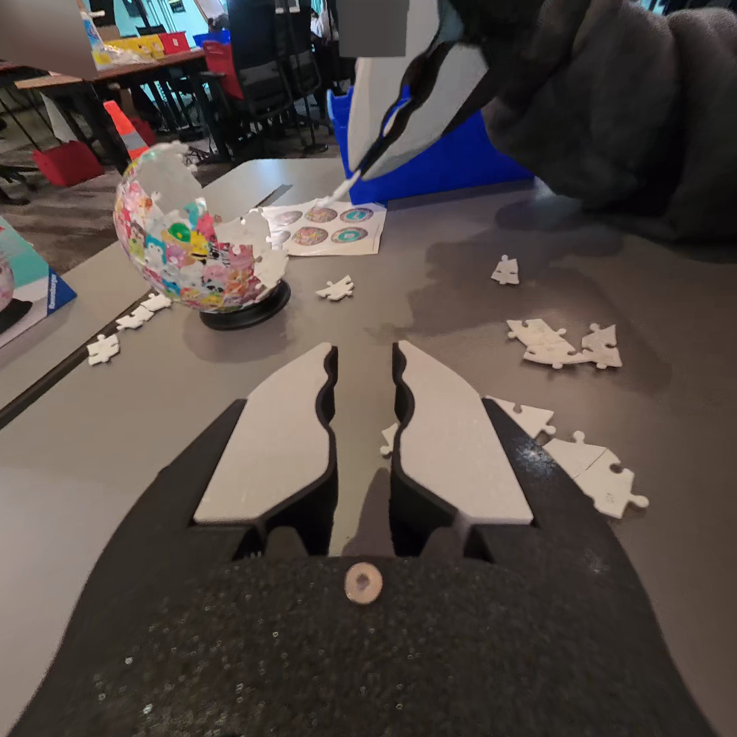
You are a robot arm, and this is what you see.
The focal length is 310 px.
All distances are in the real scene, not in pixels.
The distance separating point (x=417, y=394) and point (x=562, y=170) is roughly 0.340 m.
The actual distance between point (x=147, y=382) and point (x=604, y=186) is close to 0.451 m.
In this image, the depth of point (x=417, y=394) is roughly 0.096 m.
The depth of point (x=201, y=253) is 0.213 m.
